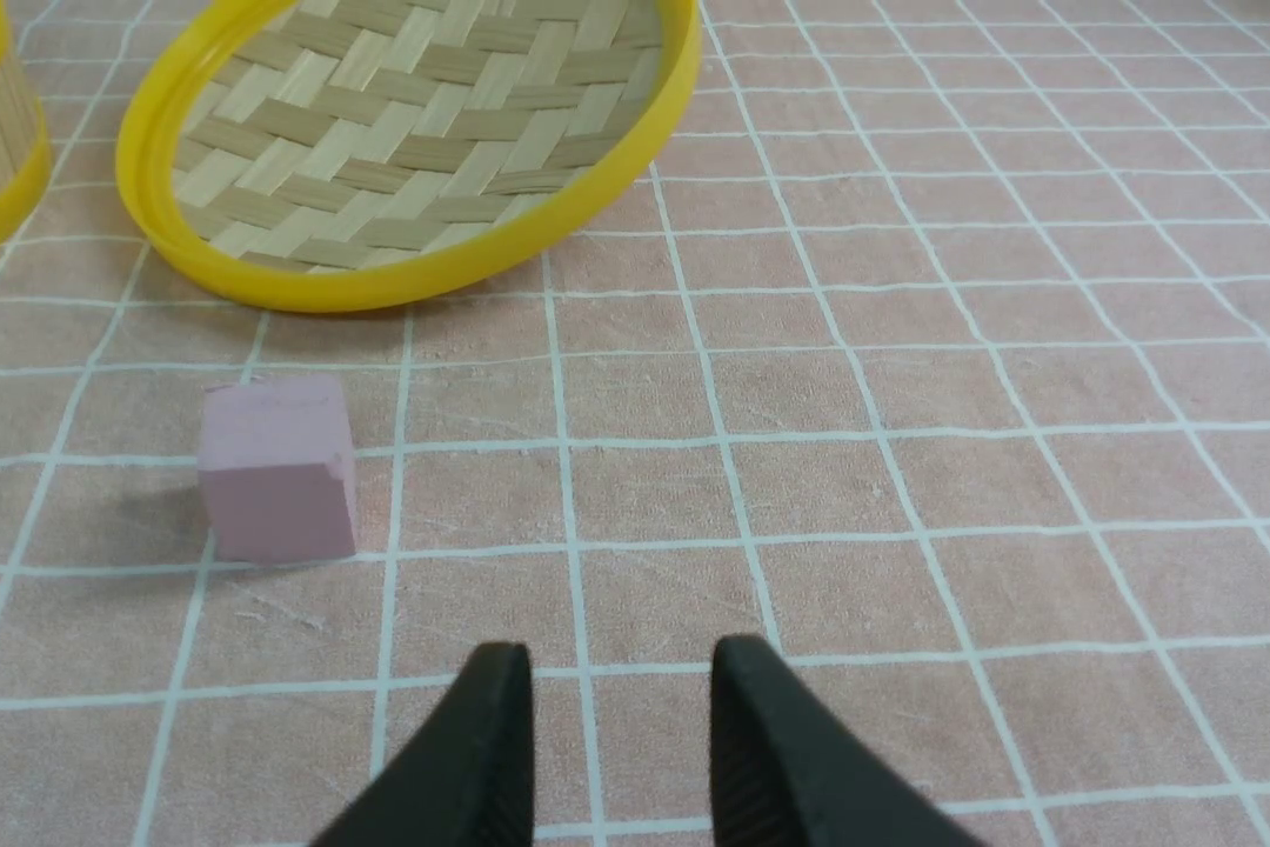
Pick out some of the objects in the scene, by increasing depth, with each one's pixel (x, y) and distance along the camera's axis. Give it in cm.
1. pink cube: [276, 468]; 26.1 cm
2. yellow wooden steamer basket: [316, 155]; 41.7 cm

